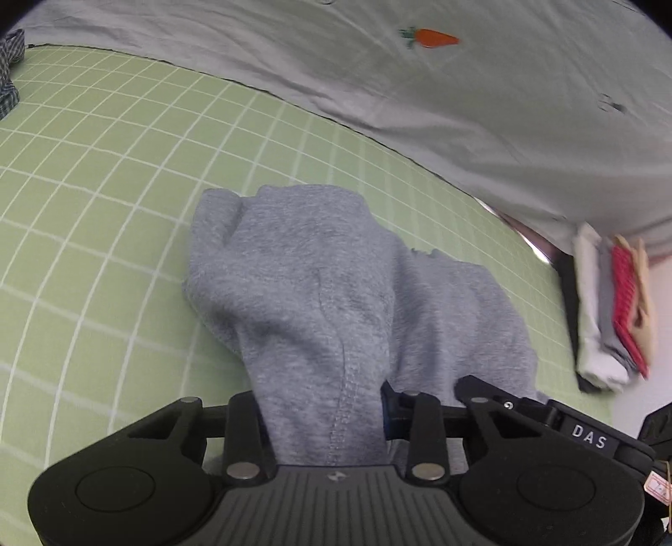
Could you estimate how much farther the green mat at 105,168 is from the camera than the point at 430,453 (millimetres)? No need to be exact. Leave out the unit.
120
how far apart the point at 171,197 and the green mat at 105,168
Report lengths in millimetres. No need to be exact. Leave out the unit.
70
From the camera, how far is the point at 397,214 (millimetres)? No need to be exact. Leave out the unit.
339
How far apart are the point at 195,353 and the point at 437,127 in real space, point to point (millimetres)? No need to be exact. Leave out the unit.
430
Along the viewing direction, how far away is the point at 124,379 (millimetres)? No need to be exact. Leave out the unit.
148
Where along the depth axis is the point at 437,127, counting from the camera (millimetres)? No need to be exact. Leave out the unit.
389
